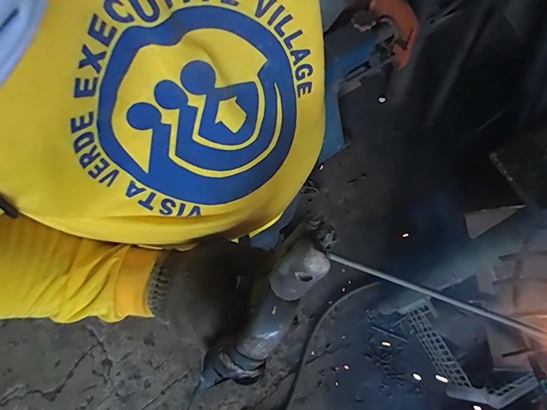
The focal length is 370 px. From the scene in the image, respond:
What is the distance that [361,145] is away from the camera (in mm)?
1402

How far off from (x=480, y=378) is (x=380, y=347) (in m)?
0.29

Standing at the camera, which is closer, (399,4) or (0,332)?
(399,4)

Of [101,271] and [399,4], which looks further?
[399,4]

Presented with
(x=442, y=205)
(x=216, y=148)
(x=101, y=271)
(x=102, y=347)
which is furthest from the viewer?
(x=442, y=205)

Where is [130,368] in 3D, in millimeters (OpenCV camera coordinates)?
(-428, 493, 1106)

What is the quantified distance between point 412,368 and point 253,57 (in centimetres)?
107.5

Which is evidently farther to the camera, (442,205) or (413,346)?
(442,205)

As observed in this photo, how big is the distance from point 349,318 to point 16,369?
1.02 meters

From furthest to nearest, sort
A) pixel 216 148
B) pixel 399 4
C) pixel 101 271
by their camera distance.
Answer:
pixel 399 4
pixel 101 271
pixel 216 148

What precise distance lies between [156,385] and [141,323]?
19.1 cm

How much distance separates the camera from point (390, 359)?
1.07m

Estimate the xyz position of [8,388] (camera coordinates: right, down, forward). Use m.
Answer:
(-0.774, 0.538, 1.090)

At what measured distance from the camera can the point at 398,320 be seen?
1.10 m

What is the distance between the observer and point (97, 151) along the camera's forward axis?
22.6 cm

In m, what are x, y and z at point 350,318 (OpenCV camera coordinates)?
(0.240, 0.355, 1.127)

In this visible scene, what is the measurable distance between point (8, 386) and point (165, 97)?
1272 mm

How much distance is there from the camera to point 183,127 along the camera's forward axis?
0.24m

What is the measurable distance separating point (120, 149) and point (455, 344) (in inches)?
37.73

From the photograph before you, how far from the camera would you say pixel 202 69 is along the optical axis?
0.706 feet

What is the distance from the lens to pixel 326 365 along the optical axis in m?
1.08

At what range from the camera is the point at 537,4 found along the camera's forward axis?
1021 mm

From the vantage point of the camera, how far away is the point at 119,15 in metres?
0.18
